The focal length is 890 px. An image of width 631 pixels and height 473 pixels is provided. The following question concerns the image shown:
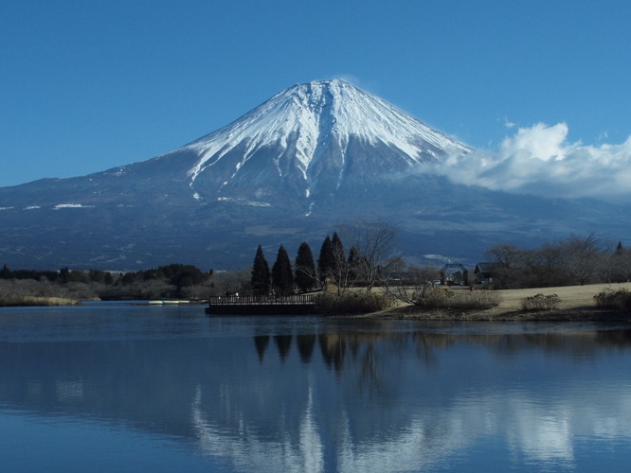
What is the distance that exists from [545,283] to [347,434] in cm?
5224

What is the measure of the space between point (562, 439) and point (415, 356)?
1257cm

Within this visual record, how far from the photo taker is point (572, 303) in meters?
43.6

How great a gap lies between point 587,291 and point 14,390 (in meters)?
36.6

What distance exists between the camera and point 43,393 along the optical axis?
1710 cm

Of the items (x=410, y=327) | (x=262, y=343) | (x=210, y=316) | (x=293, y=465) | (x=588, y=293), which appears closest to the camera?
(x=293, y=465)

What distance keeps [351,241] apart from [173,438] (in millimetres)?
61501

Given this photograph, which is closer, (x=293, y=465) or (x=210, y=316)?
(x=293, y=465)

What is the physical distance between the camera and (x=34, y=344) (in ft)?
98.2

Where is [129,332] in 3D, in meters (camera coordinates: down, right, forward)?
(3.99, -7.70, 36.81)

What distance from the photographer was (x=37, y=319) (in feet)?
170

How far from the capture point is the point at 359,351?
2611 cm

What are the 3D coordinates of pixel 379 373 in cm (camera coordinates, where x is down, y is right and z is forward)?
(309, 144, 2006)

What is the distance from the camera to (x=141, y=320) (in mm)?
49224

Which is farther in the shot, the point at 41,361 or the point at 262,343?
the point at 262,343

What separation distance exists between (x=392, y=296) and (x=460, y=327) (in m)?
13.7

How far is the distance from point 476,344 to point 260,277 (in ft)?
157

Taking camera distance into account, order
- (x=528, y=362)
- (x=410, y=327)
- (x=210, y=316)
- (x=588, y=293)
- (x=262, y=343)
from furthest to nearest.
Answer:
(x=210, y=316) > (x=588, y=293) > (x=410, y=327) > (x=262, y=343) > (x=528, y=362)

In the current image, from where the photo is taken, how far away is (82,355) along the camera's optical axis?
83.9 ft

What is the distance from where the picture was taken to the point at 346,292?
170ft

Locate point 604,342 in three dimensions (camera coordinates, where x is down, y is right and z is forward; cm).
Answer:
(328, 889, 2736)

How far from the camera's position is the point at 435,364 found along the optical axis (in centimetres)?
2173

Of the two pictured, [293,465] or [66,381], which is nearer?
[293,465]
